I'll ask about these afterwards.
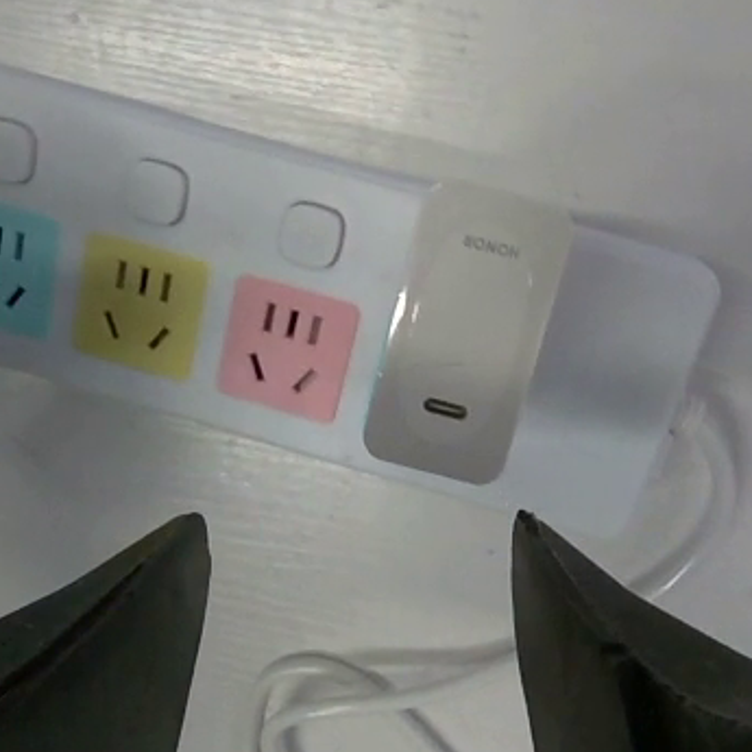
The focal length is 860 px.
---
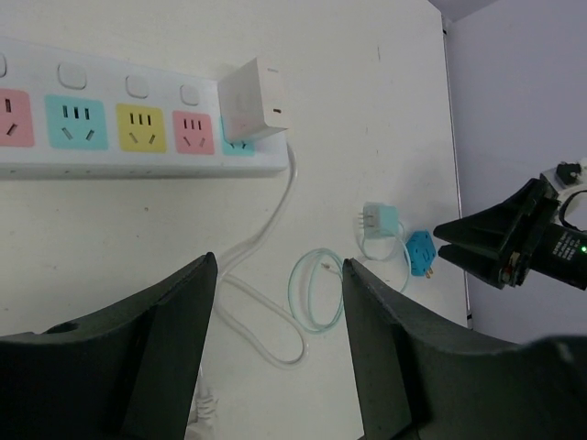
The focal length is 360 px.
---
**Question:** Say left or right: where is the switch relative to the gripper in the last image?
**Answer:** Left.

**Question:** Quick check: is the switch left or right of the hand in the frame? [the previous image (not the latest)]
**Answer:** Right.

